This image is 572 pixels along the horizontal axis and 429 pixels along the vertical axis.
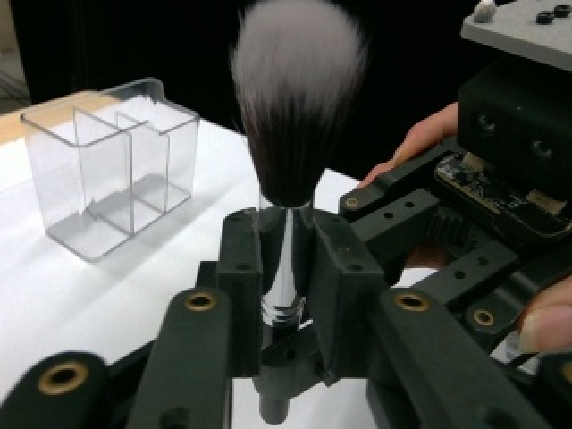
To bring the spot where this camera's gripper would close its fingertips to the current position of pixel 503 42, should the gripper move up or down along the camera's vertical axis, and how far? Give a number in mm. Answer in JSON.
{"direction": "up", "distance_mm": 55}

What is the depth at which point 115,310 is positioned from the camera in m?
0.26

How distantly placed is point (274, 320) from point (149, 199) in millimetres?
242

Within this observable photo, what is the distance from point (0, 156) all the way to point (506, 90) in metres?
0.43

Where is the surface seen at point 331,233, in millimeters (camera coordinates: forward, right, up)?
(89, 10, -4)

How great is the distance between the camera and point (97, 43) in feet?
3.96

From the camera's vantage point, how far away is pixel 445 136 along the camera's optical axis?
6.49 inches

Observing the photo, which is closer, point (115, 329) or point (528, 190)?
point (528, 190)

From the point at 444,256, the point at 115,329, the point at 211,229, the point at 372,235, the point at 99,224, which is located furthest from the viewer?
the point at 211,229

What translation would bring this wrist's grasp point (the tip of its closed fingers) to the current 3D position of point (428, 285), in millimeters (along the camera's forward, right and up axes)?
(8, 44, -14)

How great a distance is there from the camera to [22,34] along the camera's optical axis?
1.15m

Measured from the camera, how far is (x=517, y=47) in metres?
0.11

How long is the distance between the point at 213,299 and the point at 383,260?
95 mm

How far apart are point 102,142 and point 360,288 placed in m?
0.22

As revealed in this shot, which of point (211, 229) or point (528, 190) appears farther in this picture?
point (211, 229)

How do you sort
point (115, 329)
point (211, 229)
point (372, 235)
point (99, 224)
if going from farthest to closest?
point (211, 229)
point (99, 224)
point (115, 329)
point (372, 235)

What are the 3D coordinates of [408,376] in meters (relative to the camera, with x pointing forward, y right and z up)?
(0.055, 0.017, -0.022)

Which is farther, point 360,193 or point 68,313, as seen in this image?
point 68,313

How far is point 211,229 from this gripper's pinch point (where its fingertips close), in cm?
24.2

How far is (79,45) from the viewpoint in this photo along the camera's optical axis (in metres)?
1.19

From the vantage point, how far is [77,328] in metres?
0.24

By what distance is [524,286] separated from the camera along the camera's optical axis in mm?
120

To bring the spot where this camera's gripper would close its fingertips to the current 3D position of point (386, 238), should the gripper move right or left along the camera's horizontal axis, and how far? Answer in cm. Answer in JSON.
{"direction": "right", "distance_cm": 3.7}

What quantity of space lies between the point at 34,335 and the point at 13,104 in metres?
1.94

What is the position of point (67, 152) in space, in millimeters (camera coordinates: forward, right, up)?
(237, -141, 40)

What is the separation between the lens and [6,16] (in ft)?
4.33

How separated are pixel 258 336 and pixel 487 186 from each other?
10.6cm
